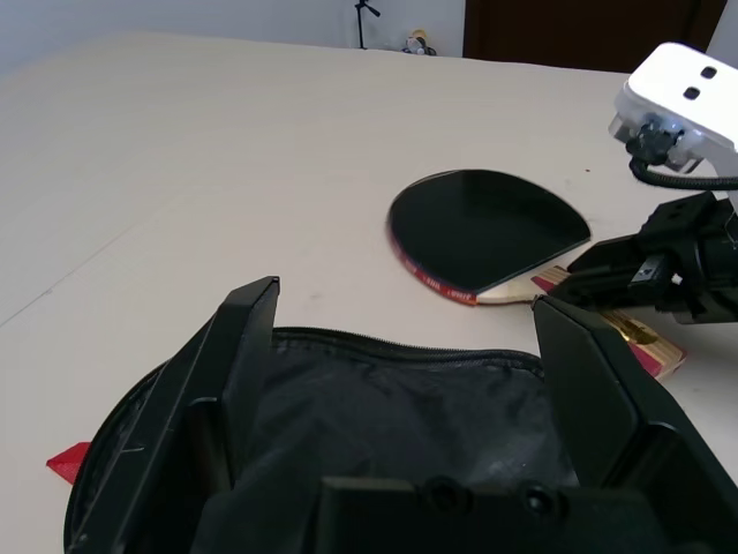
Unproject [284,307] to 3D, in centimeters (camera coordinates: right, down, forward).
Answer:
(-6.3, 2.1, 34.1)

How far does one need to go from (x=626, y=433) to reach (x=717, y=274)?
196 millimetres

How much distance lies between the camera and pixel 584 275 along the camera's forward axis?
11.51 inches

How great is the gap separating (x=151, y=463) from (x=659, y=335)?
1.039ft

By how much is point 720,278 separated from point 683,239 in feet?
0.084

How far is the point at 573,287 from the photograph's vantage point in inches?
11.67

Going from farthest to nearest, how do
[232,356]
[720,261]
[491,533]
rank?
1. [720,261]
2. [232,356]
3. [491,533]

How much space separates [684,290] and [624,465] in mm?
202

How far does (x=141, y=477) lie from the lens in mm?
64

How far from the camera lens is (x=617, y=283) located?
268mm

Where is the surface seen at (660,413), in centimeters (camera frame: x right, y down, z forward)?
(5.1, 2.4, 8.0)

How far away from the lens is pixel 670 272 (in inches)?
9.48

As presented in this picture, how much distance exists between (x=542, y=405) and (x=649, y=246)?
10.8 cm

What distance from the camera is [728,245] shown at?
22.3cm

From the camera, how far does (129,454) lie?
0.223 ft

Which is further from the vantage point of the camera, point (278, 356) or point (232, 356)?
point (278, 356)

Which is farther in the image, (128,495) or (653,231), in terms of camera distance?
(653,231)

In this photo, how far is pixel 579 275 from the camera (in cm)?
29.6

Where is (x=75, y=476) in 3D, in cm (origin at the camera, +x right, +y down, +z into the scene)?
(-16.4, 11.0, 25.2)

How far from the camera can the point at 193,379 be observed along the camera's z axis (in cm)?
8.2

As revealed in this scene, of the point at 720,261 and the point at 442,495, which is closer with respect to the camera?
the point at 442,495

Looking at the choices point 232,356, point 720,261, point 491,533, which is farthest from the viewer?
point 720,261
